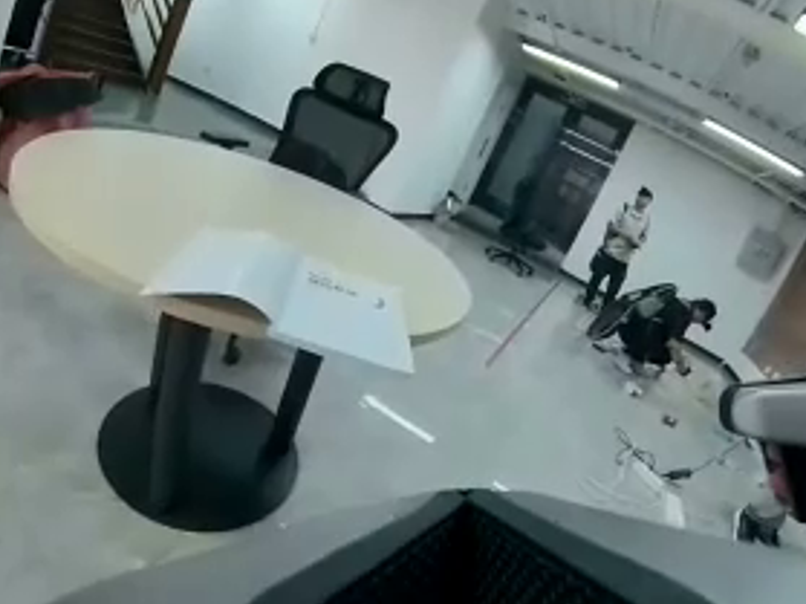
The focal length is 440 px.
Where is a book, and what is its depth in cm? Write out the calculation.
Position in the image: (319, 310)
Opposite edges: (178, 254), (405, 333)
Apparent size = √((405 - 178)² + (333 - 254)²) = 240 px
Real size ≈ 33.5 cm
Depth = focal length × real size / apparent size = 440 × 33.5 / 240 = 61.4 cm
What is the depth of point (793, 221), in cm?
502.6
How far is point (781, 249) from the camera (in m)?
5.121
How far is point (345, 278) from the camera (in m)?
0.708
